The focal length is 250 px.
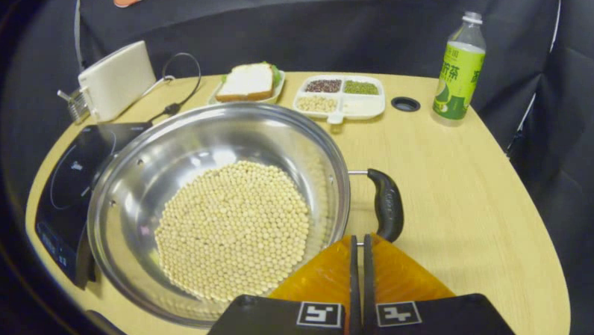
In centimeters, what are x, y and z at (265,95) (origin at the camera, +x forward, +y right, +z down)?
(43.4, -6.5, -15.0)

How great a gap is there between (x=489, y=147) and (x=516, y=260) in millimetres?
212

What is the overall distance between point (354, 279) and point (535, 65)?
932mm

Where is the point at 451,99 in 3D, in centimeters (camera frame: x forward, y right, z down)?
(29.7, 23.3, -11.6)

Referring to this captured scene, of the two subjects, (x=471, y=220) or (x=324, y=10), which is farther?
(x=324, y=10)

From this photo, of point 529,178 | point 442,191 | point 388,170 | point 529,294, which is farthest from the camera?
point 529,178

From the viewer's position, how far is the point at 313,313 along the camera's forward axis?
0.07 metres

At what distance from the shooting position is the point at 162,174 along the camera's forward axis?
27.6cm

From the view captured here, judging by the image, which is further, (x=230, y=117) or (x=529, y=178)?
(x=529, y=178)

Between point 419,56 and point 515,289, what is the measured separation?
71.7 cm

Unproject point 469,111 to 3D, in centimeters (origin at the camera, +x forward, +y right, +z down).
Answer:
(35.9, 32.5, -11.9)

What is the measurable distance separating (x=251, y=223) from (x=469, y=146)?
1.072 feet

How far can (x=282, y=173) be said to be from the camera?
0.880 ft

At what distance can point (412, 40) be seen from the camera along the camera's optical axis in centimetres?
55.2

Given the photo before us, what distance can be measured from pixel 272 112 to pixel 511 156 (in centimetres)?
89.6

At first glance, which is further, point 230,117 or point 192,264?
point 230,117

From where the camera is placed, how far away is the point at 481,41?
0.724 ft

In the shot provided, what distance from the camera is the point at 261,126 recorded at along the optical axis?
10.97 inches

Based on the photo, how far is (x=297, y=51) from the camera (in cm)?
64.1

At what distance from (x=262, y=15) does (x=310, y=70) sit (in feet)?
0.83

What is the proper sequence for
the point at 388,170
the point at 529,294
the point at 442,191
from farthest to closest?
the point at 388,170
the point at 442,191
the point at 529,294

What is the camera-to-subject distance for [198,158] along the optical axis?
0.966ft

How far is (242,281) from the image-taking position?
0.19 m
